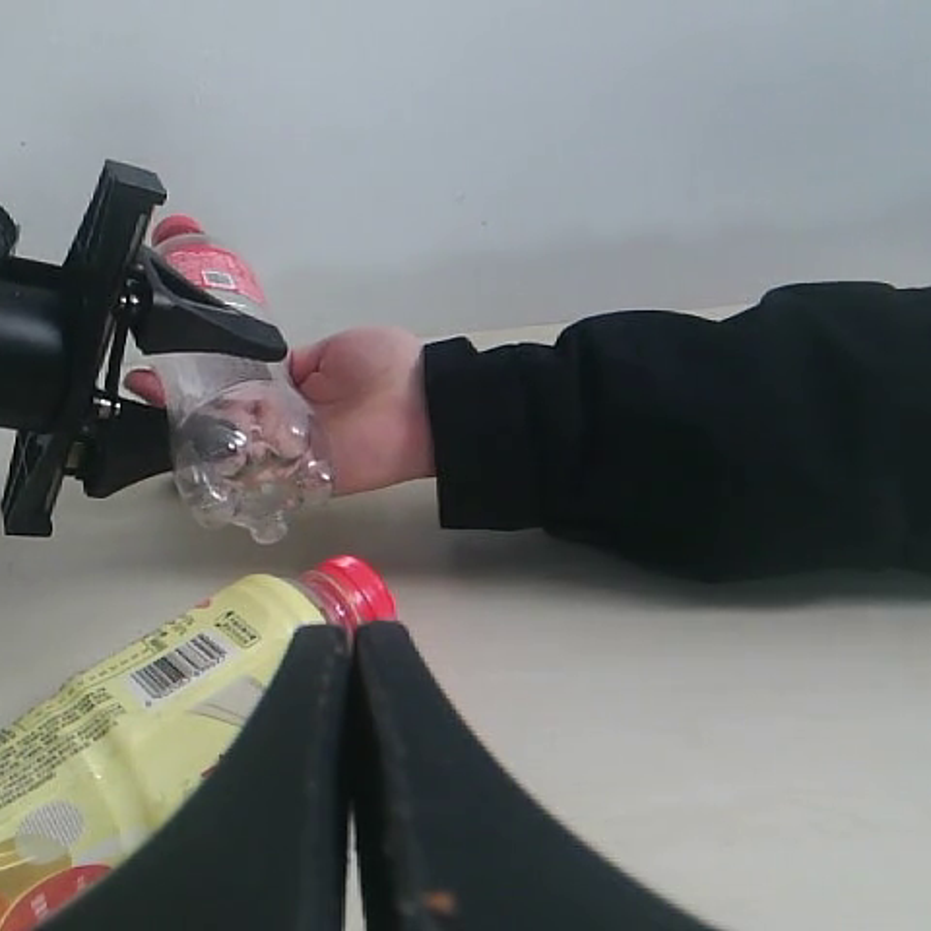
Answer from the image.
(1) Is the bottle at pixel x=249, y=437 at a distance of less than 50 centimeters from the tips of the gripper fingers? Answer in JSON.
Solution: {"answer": true}
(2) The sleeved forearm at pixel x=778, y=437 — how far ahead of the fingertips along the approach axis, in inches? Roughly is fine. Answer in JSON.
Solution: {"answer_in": 9}
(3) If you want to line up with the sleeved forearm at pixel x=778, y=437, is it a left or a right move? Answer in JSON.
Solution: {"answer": "right"}
